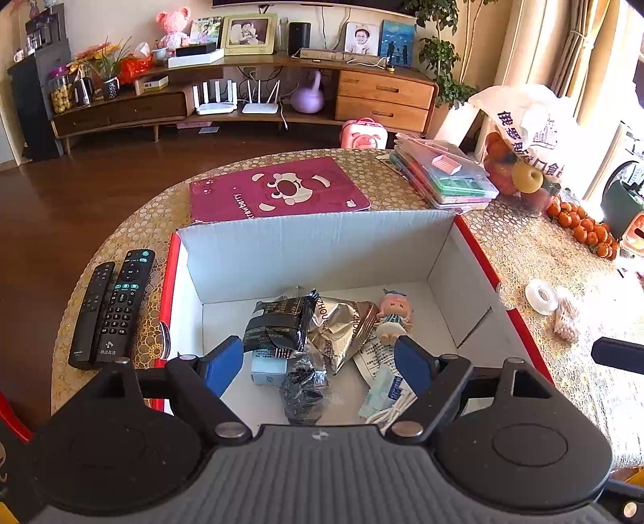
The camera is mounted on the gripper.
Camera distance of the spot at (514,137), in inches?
The depth of the spot at (514,137) is 17in.
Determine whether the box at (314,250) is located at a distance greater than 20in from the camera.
No.
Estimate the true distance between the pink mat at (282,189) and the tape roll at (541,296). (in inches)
The estimated distance from the tape roll at (541,296) to the pink mat at (282,189) is 17in.
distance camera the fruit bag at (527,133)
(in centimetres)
The fruit bag at (527,133) has a depth from the camera of 33cm.
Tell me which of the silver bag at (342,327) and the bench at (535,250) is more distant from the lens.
Looking at the silver bag at (342,327) and the bench at (535,250), the one further back is the bench.
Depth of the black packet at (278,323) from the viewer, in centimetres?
Along the camera's viewing axis, the black packet at (278,323) is 23cm out.
